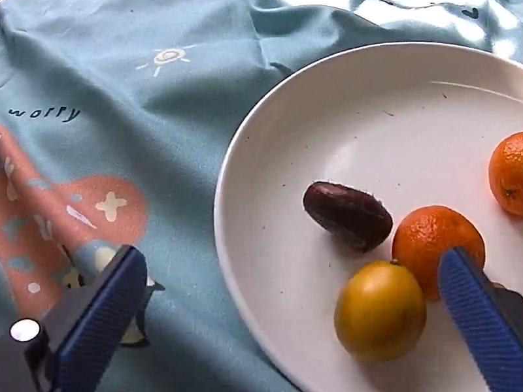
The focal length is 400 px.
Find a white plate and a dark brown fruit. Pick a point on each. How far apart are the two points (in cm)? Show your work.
White plate: at (422, 90), depth ≈ 26.8 cm
Dark brown fruit: at (347, 215), depth ≈ 17.4 cm
Gap in the image plane ≈ 9.5 cm
Depth gap = 26.8 - 17.4 = 9.4 cm
Total distance = sqrt(gap in the image plane^2 + depth gap^2) = sqrt(9.5^2 + 9.4^2) = 13.4 cm
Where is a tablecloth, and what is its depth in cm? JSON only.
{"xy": [63, 129], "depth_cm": 23.7}
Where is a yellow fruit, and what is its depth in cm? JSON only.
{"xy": [380, 310], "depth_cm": 14.0}
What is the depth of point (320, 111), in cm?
24.9
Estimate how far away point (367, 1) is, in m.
0.372
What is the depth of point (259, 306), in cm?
15.3
